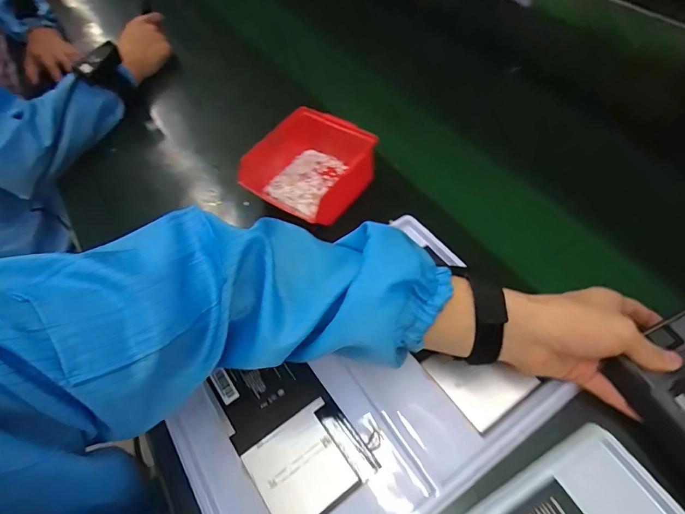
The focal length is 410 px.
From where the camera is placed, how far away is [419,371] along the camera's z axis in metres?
0.377

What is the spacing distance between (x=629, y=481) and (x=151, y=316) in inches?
14.27

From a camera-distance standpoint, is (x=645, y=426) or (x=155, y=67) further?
(x=155, y=67)

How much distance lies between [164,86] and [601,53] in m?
0.860

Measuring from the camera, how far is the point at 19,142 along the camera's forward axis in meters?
0.532

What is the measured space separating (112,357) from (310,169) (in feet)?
1.238

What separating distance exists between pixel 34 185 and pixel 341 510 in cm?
55.9

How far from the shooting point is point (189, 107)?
71.2 centimetres

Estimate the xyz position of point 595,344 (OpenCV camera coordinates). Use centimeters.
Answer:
(18.6, 6.4, 30.4)

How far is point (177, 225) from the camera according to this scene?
0.299 m

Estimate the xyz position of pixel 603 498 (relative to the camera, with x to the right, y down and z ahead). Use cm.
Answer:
(19.6, 18.1, 31.1)

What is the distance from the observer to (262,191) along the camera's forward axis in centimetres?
52.9

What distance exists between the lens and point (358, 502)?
32.6cm

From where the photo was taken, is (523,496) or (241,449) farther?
(241,449)

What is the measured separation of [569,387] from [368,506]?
19.5 cm

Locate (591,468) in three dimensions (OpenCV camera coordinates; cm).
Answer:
(19.3, 16.4, 32.0)

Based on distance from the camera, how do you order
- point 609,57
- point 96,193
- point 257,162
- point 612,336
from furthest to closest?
point 609,57 > point 96,193 > point 257,162 > point 612,336

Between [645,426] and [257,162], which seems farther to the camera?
[257,162]

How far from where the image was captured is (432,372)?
0.376 m

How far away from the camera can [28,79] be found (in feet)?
2.413

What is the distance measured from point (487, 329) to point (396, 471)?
0.139 meters

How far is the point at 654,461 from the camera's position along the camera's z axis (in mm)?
314

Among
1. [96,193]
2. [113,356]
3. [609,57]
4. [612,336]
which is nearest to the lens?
[113,356]
